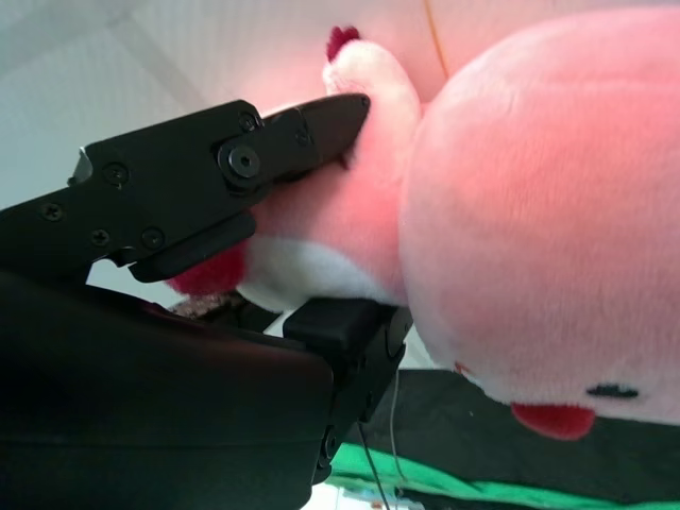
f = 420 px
closer to viewer pixel (38, 128) vs pixel (609, 429)	pixel (38, 128)
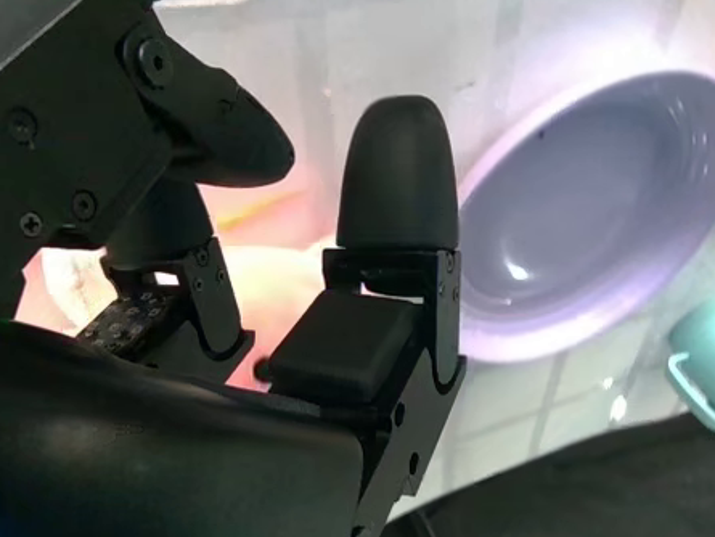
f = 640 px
closer to viewer pixel (686, 163) vs pixel (606, 341)	pixel (686, 163)
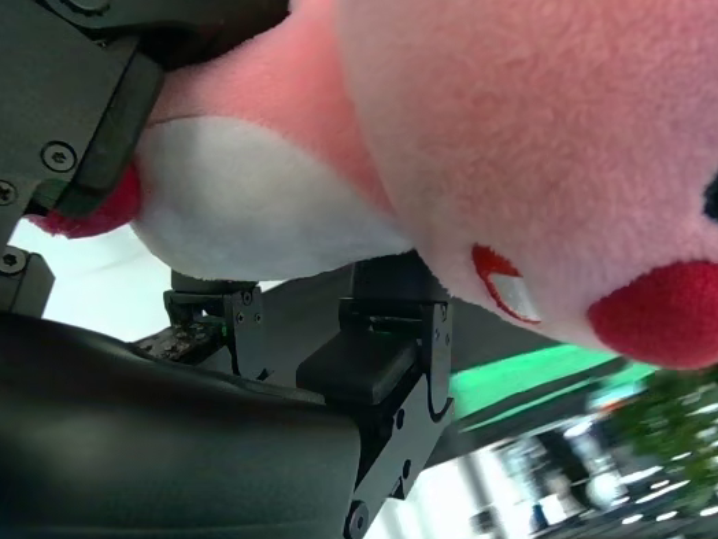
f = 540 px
closer to viewer pixel (630, 439) vs pixel (428, 296)	pixel (428, 296)
